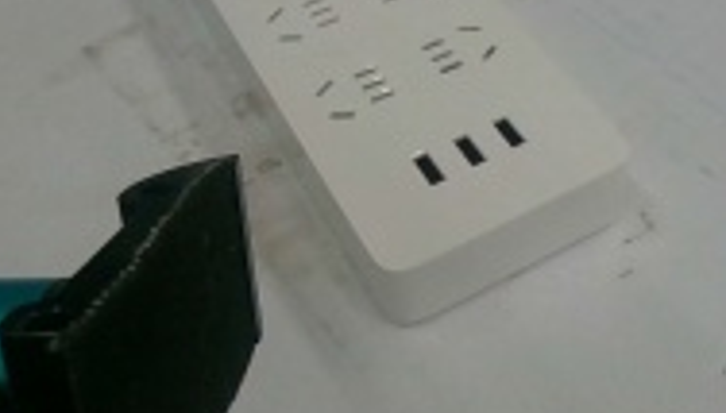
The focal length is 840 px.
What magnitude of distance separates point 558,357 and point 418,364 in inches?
1.58

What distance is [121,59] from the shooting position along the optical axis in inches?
13.38

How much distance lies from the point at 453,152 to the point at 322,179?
0.130 ft

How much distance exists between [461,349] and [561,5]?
15.8cm

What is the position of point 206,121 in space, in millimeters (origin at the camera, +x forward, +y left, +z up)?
(314, 54, 30)

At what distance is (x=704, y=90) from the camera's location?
291 millimetres

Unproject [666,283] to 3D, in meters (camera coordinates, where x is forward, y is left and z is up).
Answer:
(0.245, -0.093, -0.023)

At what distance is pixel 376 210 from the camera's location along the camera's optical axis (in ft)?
0.793

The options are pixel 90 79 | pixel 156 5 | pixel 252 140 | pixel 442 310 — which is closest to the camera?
pixel 442 310

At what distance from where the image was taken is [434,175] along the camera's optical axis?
0.246 m

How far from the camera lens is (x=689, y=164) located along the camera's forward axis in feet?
0.893

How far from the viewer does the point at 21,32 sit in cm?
35.8

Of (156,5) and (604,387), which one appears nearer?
(604,387)

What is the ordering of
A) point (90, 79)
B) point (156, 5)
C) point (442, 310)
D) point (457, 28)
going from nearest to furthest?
point (442, 310) → point (457, 28) → point (90, 79) → point (156, 5)

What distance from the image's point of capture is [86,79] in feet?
1.102

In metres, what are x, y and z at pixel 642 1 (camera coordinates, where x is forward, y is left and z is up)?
(0.325, -0.111, 0.082)

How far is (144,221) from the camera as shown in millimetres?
94

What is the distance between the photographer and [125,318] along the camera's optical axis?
0.084m

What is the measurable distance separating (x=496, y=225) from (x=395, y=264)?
0.030 m

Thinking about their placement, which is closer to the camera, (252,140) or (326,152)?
(326,152)

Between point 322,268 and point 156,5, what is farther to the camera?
point 156,5

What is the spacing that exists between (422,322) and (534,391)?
0.131ft

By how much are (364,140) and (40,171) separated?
0.121m
